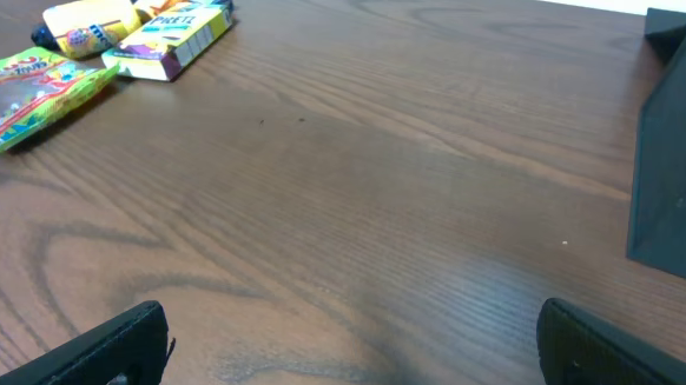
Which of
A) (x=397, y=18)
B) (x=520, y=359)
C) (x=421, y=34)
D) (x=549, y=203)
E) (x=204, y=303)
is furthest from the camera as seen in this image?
(x=397, y=18)

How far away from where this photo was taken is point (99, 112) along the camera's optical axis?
38.7cm

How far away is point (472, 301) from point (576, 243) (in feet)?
0.292

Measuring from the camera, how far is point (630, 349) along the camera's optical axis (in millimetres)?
68

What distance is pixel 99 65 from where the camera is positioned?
0.451 m

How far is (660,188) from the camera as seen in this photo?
0.779ft

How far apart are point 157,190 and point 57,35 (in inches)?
10.79

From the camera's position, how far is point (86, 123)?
14.80 inches

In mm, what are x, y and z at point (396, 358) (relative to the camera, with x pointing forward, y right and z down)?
(213, 30, 93)

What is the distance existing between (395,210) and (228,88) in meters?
0.234

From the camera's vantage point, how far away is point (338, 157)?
0.325 m

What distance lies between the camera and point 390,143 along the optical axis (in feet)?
1.092

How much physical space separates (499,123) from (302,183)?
0.186 metres

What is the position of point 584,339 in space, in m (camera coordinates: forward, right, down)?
(0.074, 0.048, 0.029)

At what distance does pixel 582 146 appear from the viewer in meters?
0.318

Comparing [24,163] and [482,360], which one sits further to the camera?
[24,163]

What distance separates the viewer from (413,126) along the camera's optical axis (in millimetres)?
346

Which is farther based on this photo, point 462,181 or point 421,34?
point 421,34

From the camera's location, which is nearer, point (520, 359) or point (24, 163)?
point (520, 359)

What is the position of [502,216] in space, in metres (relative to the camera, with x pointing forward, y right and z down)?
(0.274, 0.115, 0.017)

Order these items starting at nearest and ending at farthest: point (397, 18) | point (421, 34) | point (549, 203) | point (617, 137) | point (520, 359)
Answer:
1. point (520, 359)
2. point (549, 203)
3. point (617, 137)
4. point (421, 34)
5. point (397, 18)

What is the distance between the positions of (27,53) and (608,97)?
64.8 cm

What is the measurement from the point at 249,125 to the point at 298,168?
80 mm
